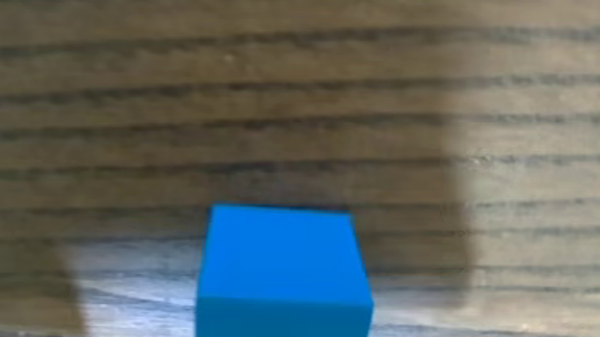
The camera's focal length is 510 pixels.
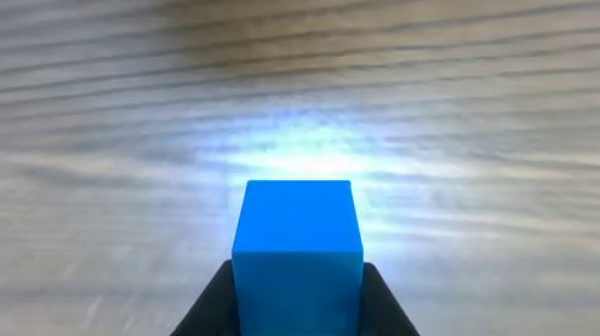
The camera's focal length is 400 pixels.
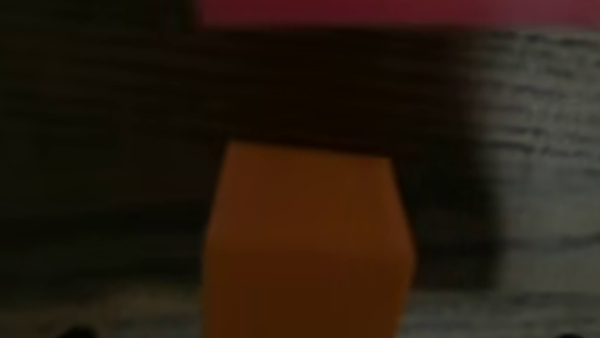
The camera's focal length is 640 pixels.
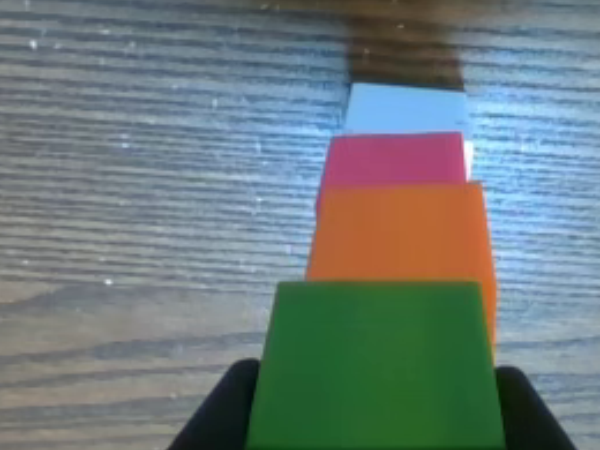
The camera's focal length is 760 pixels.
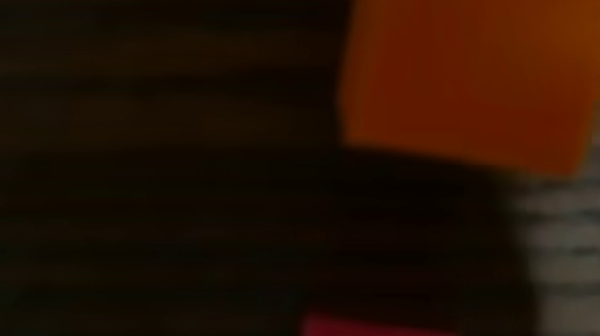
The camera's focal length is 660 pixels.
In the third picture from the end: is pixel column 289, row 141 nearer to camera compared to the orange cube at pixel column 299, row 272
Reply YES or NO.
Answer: NO.
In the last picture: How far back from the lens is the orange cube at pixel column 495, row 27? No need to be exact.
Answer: Approximately 7 centimeters.
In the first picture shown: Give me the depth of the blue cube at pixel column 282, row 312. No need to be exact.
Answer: Roughly 8 centimeters.
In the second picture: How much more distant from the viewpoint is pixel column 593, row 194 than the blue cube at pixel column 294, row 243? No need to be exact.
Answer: Looks like 12 centimeters.
